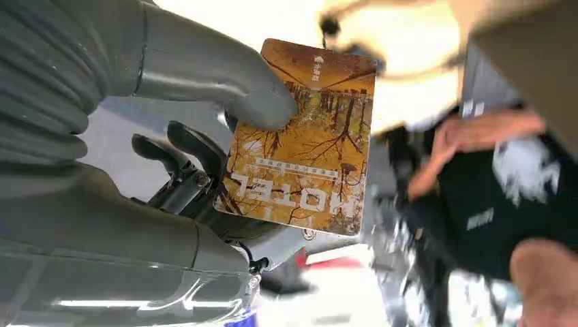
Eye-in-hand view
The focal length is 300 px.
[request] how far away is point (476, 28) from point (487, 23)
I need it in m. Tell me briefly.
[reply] Estimated: 0.013 m.
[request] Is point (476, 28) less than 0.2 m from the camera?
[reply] No.
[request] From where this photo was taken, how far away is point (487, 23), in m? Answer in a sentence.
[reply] Its depth is about 0.382 m.
